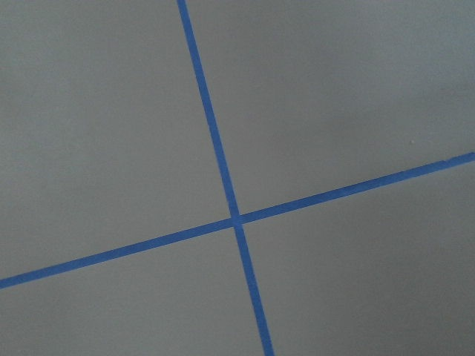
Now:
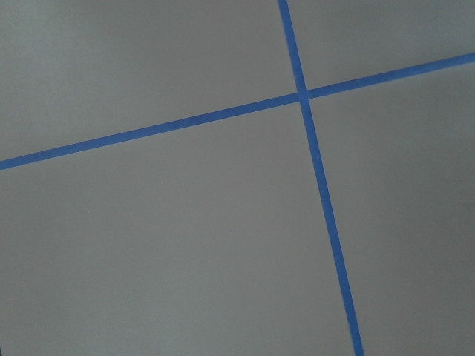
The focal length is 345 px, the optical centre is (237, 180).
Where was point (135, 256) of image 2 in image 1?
out of view
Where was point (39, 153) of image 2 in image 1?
out of view
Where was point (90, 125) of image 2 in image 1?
out of view
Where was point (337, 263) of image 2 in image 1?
out of view
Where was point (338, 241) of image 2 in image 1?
out of view
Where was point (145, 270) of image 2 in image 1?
out of view
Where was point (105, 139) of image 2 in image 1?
out of view
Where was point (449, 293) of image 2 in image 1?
out of view
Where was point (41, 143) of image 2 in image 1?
out of view
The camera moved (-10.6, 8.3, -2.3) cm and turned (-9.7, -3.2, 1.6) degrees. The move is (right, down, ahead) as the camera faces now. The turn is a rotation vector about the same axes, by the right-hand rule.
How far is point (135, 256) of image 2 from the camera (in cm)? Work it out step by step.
Match in image 1: out of view, so can't triangulate
Estimated depth ≈ 37.7 cm
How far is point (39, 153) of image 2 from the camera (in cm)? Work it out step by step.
Match in image 1: out of view, so can't triangulate
Estimated depth ≈ 38.2 cm
